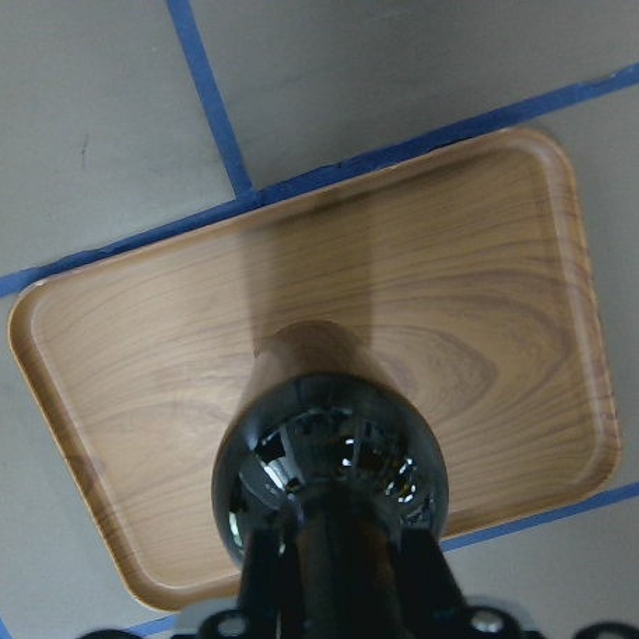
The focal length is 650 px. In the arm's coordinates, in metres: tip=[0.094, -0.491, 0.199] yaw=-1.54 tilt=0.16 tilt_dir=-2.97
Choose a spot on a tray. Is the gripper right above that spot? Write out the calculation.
Tray: pixel (445, 255)
Going straight down, the gripper lands at: (303, 339)
Offset right in the picture ≈ 0.076 m
Offset up in the picture ≈ 0.045 m
Picture right, in the arm's axes = (cos(yaw), sin(yaw)) = (cos(-1.54), sin(-1.54)) = (0.031, -1.000)
Picture up, in the arm's axes = (-sin(yaw), cos(yaw)) = (1.000, 0.031)
Move = offset right · picture right + offset up · picture up = 0.076 · (0.031, -1.000) + 0.045 · (1.000, 0.031) = (0.047, -0.075) m
Goal = tip + move = (0.094, -0.491) + (0.047, -0.075) = (0.141, -0.566) m
Length of the move = √(0.047² + (-0.075)²) = 0.089 m
Lined up (within 0.02 m)? 0.089 ≥ 0.02, so no
